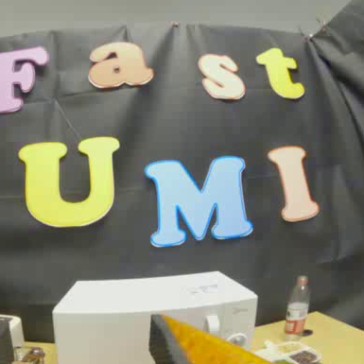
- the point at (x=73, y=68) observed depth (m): 1.118
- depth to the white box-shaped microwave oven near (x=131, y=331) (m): 0.560
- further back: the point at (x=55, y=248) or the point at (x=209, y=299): point at (x=55, y=248)
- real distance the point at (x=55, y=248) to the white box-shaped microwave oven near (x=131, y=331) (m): 0.474
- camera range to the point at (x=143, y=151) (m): 1.067
